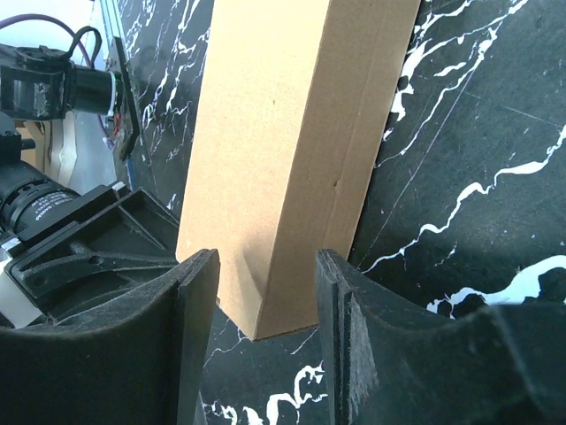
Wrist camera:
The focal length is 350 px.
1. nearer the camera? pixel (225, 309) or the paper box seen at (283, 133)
The paper box seen at (283, 133)
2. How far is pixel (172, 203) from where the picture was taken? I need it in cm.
About 36.1 cm
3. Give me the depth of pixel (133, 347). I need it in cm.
About 6.9 cm
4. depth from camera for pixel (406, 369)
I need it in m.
About 0.052 m
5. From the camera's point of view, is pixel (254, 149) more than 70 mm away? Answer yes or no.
Yes
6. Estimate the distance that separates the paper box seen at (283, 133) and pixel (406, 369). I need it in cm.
About 10.6 cm
